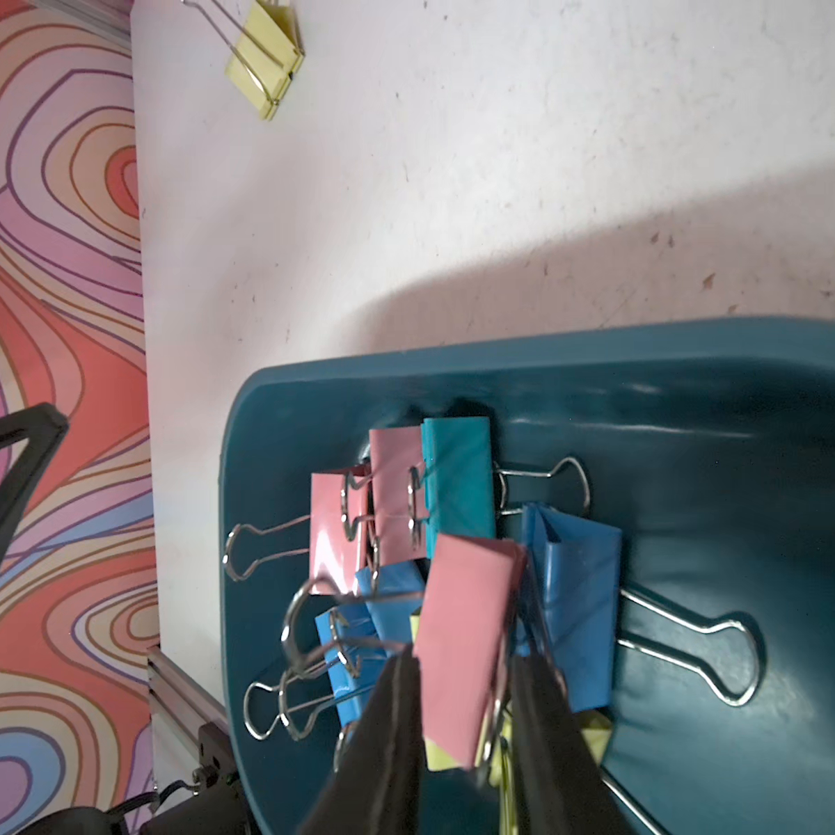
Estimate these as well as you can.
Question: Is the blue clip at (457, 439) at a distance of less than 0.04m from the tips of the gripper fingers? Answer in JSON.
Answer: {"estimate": false}

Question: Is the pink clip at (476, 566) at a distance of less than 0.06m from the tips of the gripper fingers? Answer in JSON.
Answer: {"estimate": true}

